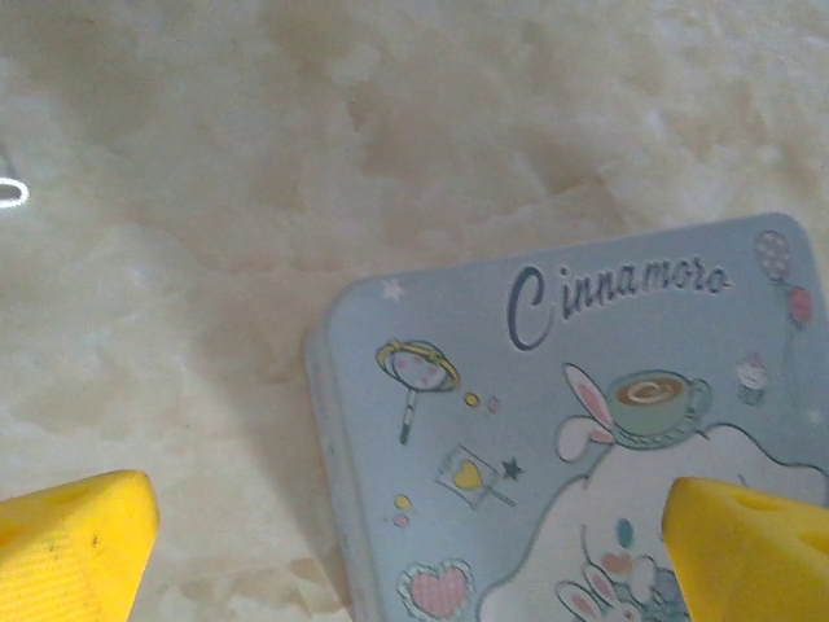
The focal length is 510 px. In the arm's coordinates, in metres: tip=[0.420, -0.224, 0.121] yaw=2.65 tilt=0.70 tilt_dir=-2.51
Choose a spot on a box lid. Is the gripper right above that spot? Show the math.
Box lid: at (570, 428)
Going straight down, the gripper lands at: (366, 477)
Offset right in the picture ~ 0.058 m
Offset up in the picture ~ 0.011 m
Picture right, in the arm's axes = (cos(yaw), sin(yaw)) = (cos(2.65), sin(2.65)) = (-0.882, 0.472)
Picture up, in the arm's axes = (-sin(yaw), cos(yaw)) = (-0.472, -0.882)
Move = offset right * picture right + offset up * picture up = 0.058 * (-0.882, 0.472) + 0.011 * (-0.472, -0.882) = (-0.056, 0.018) m
Target = tip + move = (0.420, -0.224) + (-0.056, 0.018) = (0.364, -0.206) m
Distance to move = sqrt((-0.056)**2 + 0.018**2) = 0.059 m
Lined up (within 0.02 m)? 0.059 >= 0.02, so no
